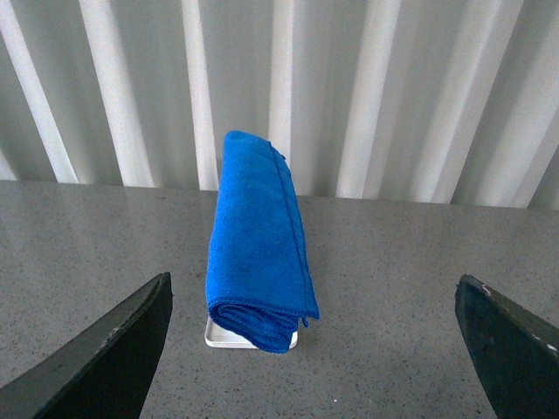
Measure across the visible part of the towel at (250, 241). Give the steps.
True size ≈ 9.7 cm
Edge pixels: (209, 241), (305, 243)
Size in the image = √((305 − 209)² + (243 − 241)²) = 96 px
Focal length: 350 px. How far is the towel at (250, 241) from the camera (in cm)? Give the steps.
Distance from the camera = focal length × true size ÷ size in the image = 350 × 9.7 ÷ 96 = 35.4 cm
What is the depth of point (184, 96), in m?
0.629
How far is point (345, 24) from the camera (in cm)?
55.4
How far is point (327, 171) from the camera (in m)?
0.707
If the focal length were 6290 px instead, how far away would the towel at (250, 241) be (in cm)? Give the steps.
Distance from the camera = focal length × true size ÷ size in the image = 6290 × 9.7 ÷ 96 = 635.6 cm
